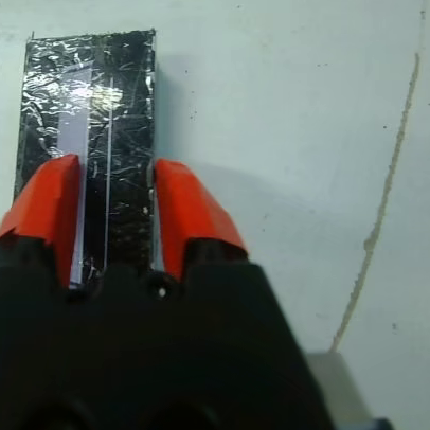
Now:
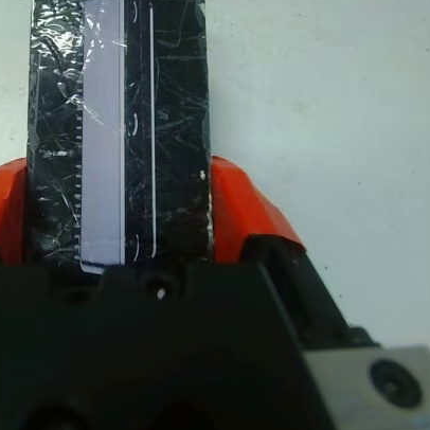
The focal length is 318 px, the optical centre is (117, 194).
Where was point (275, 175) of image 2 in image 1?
[163, 4]
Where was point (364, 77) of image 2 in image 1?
out of view
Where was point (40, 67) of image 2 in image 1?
moved
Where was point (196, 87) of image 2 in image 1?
moved
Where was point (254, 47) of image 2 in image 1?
out of view
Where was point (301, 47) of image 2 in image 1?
out of view
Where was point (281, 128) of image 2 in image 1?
out of view
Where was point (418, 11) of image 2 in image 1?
out of view
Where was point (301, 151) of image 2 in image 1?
out of view
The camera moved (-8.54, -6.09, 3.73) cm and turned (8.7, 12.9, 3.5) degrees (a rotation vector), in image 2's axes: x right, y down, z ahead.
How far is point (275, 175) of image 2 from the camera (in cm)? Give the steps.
Same point in image 1: (163, 4)
Lens distortion: small
With the camera's turn undone = (163, 4) rotated by (-8.7, -12.9, -3.5) degrees = (81, 65)
Parallax in x = 81 - 275 = -194 px
Pixels from centre = 81 - 117 = -36 px
Depth = (focal length * move right - pixels from centre * move ahead) / parallax = (318 * (-8.54) - (-36) * 3.73) / (-194) = (-2715.72 - (-134.28)) / (-194) = -2581.44 / (-194) = 13.3 cm
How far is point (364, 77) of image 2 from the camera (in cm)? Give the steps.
Same point in image 1: out of view, so can't triangulate
Estimated depth: about 15.2 cm
